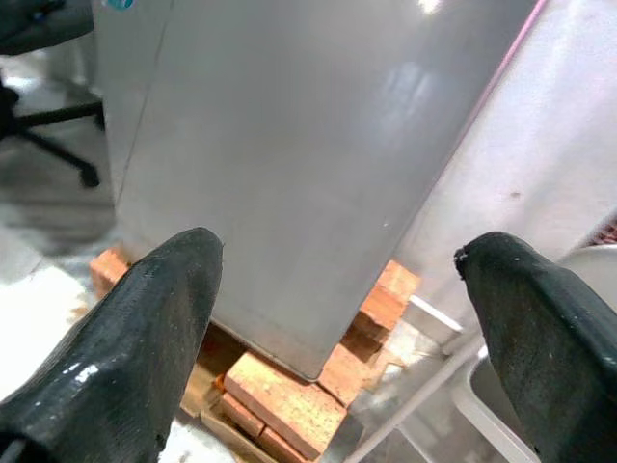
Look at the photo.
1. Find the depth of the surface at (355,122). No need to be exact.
39 cm
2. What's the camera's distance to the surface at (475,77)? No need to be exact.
33 cm
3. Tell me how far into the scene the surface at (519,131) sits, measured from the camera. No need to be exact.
70 cm
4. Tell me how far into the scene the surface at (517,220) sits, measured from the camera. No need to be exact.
78 cm
